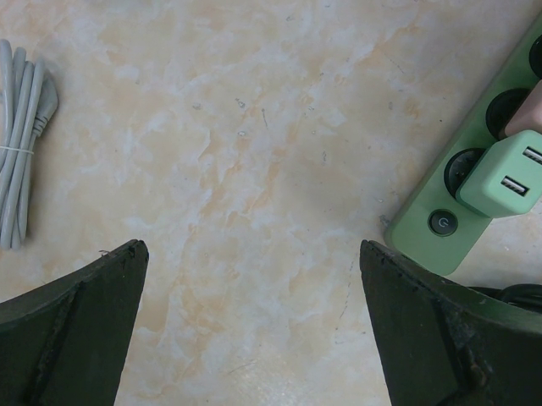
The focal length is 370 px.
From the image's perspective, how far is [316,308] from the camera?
27.5 cm

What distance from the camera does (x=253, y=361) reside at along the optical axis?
0.281 metres

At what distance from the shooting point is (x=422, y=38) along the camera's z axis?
0.903ft

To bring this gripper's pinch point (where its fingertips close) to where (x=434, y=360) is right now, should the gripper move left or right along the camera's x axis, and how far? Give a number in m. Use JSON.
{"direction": "right", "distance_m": 0.048}

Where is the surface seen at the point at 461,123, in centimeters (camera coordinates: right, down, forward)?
(13.5, -5.6, 26.6)

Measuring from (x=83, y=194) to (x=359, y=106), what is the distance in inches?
9.73

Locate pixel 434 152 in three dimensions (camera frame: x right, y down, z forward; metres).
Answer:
(0.117, -0.036, 0.268)

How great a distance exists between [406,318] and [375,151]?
0.186 meters

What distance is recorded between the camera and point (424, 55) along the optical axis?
274 millimetres

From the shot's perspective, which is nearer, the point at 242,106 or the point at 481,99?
the point at 481,99

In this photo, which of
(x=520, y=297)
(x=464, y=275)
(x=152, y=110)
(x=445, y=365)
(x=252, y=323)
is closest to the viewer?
(x=445, y=365)

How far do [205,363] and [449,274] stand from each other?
0.627ft

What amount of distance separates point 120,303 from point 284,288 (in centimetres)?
17.7

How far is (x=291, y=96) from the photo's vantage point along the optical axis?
29.0 centimetres

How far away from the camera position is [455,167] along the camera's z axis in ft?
0.775

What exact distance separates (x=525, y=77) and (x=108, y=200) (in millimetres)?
321

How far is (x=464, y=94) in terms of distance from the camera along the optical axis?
0.877ft

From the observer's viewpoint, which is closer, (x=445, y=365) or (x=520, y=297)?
(x=445, y=365)

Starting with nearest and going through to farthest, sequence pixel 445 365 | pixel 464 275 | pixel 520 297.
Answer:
pixel 445 365 → pixel 520 297 → pixel 464 275

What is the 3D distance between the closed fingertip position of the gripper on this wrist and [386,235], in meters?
0.137

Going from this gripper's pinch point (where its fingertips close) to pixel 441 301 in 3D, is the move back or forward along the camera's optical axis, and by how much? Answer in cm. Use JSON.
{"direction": "back", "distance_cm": 5.9}

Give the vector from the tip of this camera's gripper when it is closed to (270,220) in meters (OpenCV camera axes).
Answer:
(0.007, -0.006, 0.137)

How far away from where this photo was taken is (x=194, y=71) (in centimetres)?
30.8

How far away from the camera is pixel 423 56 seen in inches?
10.79

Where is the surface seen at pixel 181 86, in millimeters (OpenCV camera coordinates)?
(-77, -99, 309)

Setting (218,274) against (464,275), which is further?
(218,274)

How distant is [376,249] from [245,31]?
238 mm
